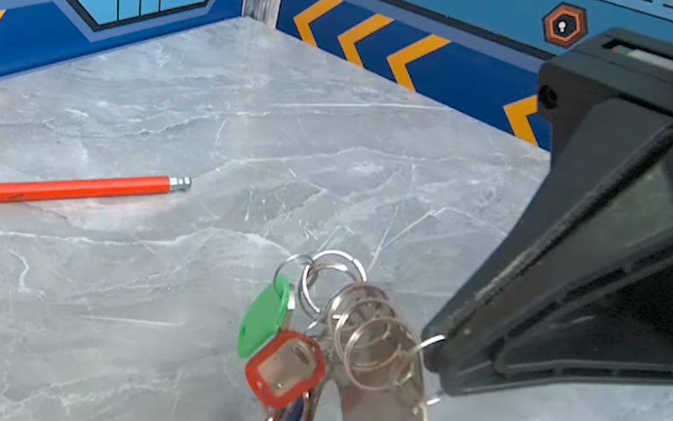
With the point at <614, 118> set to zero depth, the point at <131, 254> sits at 224 mm.
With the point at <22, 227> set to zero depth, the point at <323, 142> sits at 212 mm.
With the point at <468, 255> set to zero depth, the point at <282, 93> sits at 154 mm.
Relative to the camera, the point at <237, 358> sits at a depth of 352 mm.
